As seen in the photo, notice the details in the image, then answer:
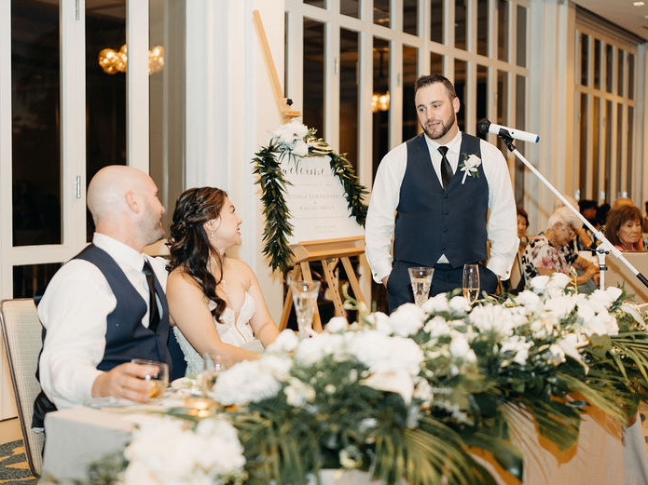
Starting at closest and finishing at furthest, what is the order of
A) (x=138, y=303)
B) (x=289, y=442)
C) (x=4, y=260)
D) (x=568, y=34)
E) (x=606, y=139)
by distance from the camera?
(x=289, y=442), (x=138, y=303), (x=4, y=260), (x=568, y=34), (x=606, y=139)

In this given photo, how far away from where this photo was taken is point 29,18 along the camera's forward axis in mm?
4741

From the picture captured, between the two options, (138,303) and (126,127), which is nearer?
(138,303)

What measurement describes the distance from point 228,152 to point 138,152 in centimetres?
59

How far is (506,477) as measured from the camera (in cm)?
197

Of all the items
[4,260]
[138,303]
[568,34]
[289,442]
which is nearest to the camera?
[289,442]

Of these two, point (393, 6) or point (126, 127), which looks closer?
point (126, 127)

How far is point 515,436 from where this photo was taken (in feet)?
6.32

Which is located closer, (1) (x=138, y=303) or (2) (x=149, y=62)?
(1) (x=138, y=303)

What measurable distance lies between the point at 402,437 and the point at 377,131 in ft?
20.0

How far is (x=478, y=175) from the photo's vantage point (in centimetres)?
414

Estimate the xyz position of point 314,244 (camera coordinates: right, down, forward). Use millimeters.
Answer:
(-57, 11, 5245)

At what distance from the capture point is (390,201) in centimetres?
425

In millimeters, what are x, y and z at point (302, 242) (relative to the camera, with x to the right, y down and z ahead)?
(-126, 0, 5123)

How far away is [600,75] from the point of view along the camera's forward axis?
1172cm

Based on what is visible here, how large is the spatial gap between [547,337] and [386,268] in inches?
83.6

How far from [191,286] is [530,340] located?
1.36m

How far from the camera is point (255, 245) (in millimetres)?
5781

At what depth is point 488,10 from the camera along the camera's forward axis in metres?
8.98

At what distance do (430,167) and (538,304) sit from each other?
195 centimetres

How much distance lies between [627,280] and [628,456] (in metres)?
3.52

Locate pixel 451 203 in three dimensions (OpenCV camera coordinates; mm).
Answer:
(593, -183, 4147)

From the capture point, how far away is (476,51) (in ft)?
28.9
